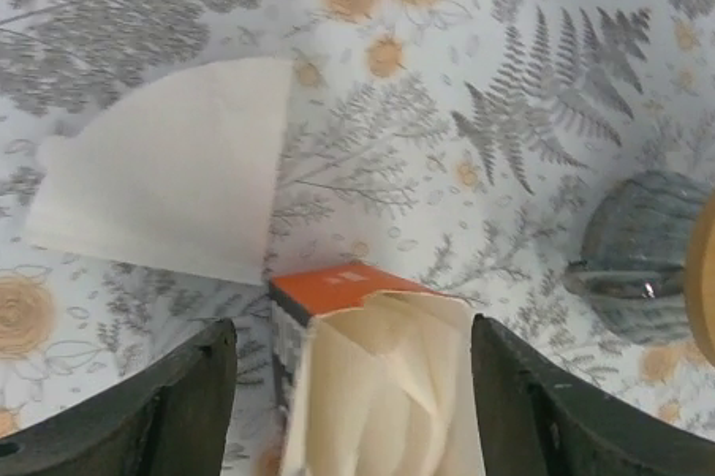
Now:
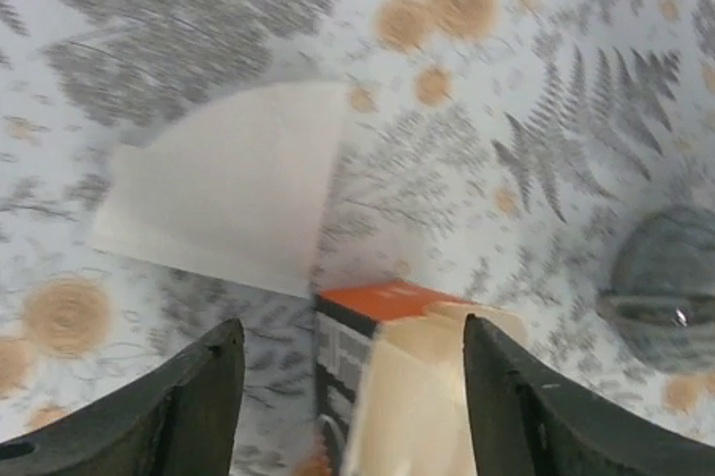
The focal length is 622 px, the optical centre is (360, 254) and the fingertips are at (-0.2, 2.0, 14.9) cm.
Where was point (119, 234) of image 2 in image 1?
[57, 229]
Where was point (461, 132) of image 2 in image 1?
[417, 103]
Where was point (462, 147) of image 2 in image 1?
[419, 120]
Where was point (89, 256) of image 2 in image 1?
[27, 253]
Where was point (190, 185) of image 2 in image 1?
[129, 174]
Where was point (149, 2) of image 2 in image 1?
out of view
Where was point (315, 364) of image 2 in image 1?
[272, 353]
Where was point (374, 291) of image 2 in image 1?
[323, 277]
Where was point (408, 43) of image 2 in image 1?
[357, 12]
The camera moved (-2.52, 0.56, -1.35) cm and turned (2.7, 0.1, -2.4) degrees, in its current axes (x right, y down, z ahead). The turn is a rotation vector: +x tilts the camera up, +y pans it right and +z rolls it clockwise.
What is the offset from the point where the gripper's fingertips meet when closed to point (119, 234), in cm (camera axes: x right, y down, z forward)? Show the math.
Same point in image 1: (57, 229)
Lens distortion: small
Without the rotation = (57, 229) rotated by (-2.7, -0.1, 2.4) degrees = (57, 246)
Parallax in x = 57 - 119 = -62 px
Pixels from centre = 57 - 360 = -303 px
Depth = (focal length * move right - pixels from centre * move ahead) / parallax = (622 * (-2.52) - (-303) * (-1.35)) / (-62) = (-1567.44 - 409.05) / (-62) = -1976.49 / (-62) = 31.9 cm
Right of the camera = (x - centre x) * depth / focal length = (119 - 360) * 31.9 / 622 = -12.4 cm
Down from the camera = (y - centre y) * depth / focal length = (234 - 254) * 31.9 / 622 = -1.0 cm
From the fingertips = (right, down, depth) - fingertips = (-12.4, -1.0, 31.9) - (-0.2, 2.0, 14.9) = (-12.2, -3.0, 17.0) cm
Is that point where the fingertips would close? no
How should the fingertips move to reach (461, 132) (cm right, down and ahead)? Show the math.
Same point in image 1: (417, 103)
Lens distortion: small
Without the rotation = (417, 103) rotated by (-2.7, -0.1, 2.4) degrees = (421, 136)
Parallax in x = 421 - 461 = -40 px
Pixels from centre = 421 - 360 = 61 px
Depth = (focal length * move right - pixels from centre * move ahead) / parallax = (622 * (-2.52) - 61 * (-1.35)) / (-40) = (-1567.44 - (-82.35)) / (-40) = -1485.09 / (-40) = 37.1 cm
Right of the camera = (x - centre x) * depth / focal length = (461 - 360) * 37.1 / 622 = 6.0 cm
Down from the camera = (y - centre y) * depth / focal length = (132 - 254) * 37.1 / 622 = -7.3 cm
From the fingertips = (right, down, depth) - fingertips = (6.0, -7.3, 37.1) - (-0.2, 2.0, 14.9) = (6.2, -9.3, 22.2) cm
Is that point where the fingertips would close? no
